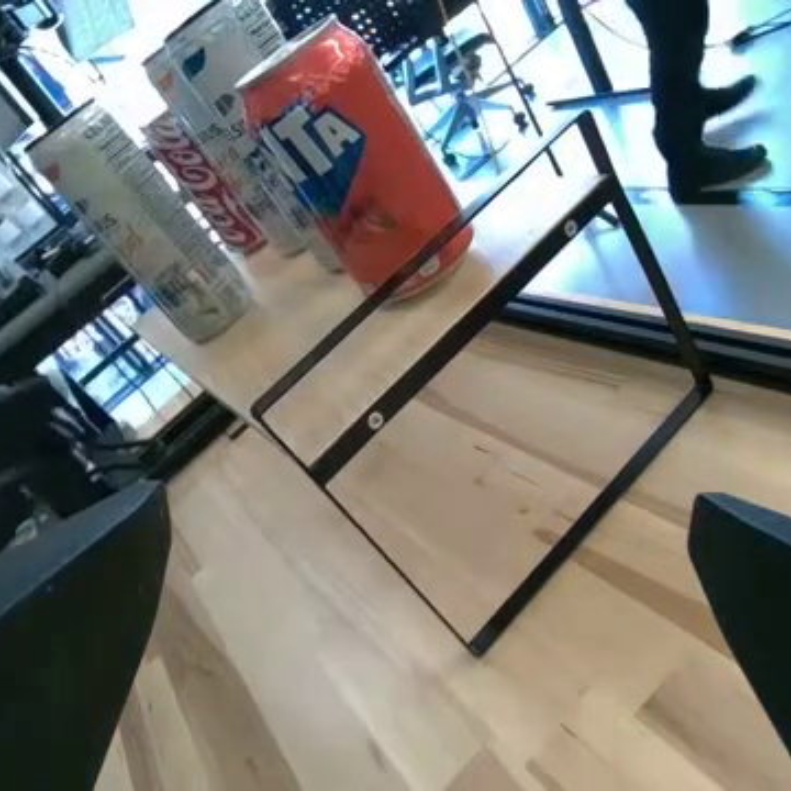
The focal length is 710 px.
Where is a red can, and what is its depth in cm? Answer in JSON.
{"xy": [326, 113], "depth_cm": 29.4}
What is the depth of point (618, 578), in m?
0.349
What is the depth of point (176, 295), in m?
0.464
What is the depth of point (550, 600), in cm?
36.3
